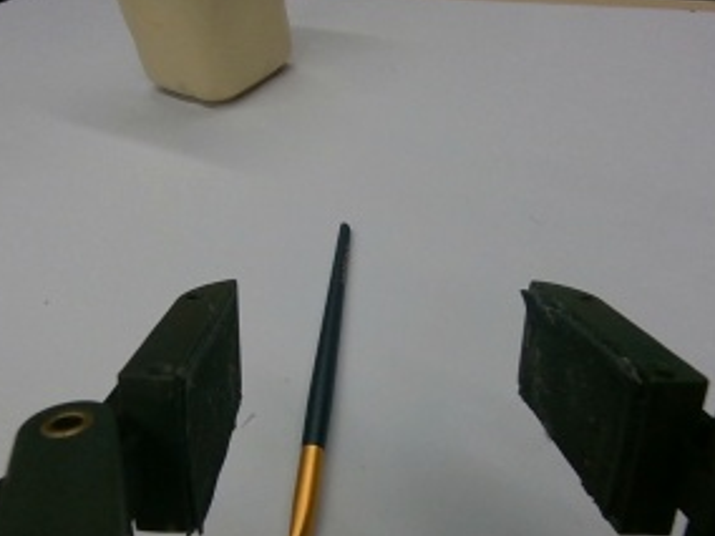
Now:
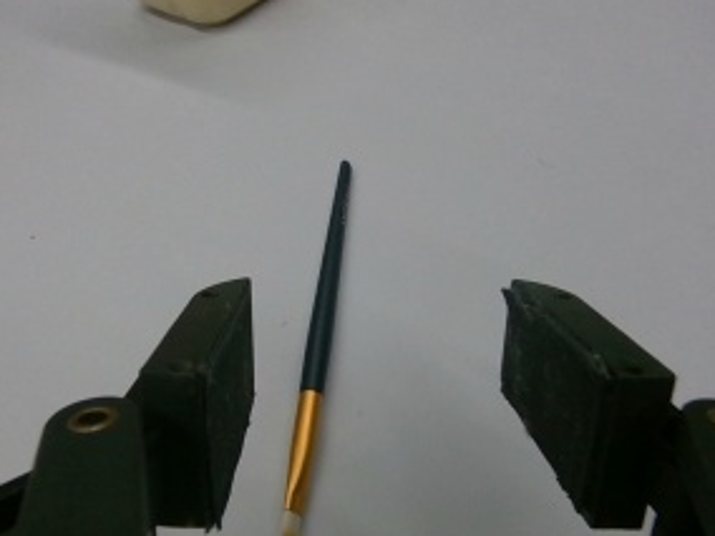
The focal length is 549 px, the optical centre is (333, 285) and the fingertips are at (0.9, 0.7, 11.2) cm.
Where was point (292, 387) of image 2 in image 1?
[293, 443]
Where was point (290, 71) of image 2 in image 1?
[292, 141]
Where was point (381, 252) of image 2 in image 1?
[381, 309]
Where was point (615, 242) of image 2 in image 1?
[612, 293]
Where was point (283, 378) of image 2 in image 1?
[284, 434]
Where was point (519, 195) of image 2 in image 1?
[515, 249]
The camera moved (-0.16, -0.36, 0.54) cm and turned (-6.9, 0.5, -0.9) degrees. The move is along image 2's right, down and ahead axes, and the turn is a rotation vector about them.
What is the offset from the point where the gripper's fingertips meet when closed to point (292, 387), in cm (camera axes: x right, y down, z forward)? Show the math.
In image 1: (293, 443)
Lens distortion: small
Without the rotation = (293, 443) rotated by (6.9, -0.5, 0.9) degrees = (287, 373)
Parallax in y = 373 - 387 = -14 px
Pixels from centre = 373 - 285 = 88 px
Depth = (focal length × move down - pixels from centre × move ahead) / parallax = (549 × (-0.36) - 88 × 0.54) / (-14) = (-197.64 - 47.52) / (-14) = -245.16 / (-14) = 17.5 cm
Right of the camera = (x - centre x) × depth / focal length = (292 - 333) × 17.5 / 549 = -1.3 cm
Down from the camera = (y - centre y) × depth / focal length = (387 - 285) × 17.5 / 549 = 3.3 cm
From the fingertips = (right, down, depth) - fingertips = (-1.3, 3.3, 17.5) - (0.9, 0.7, 11.2) = (-2.2, 2.6, 6.3) cm
If I closed now, would that point be between the fingertips? no
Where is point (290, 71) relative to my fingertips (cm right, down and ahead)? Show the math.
In image 1: (292, 141)
Lens distortion: small
Without the rotation = (292, 141) rotated by (6.9, -0.5, 0.9) degrees = (288, 67)
Parallax in y = 67 - 71 = -4 px, too small to triangulate
Depth by eye ≈ 28.5 cm
Right of the camera = (x - centre x) × depth / focal length = (290 - 333) × 28.5 / 549 = -2.2 cm
Down from the camera = (y - centre y) × depth / focal length = (71 - 285) × 28.5 / 549 = -11.1 cm
From the fingertips = (right, down, depth) - fingertips = (-2.2, -11.1, 28.5) - (0.9, 0.7, 11.2) = (-3.1, -11.8, 17.3) cm
If I closed now, would that point be between the fingertips? no
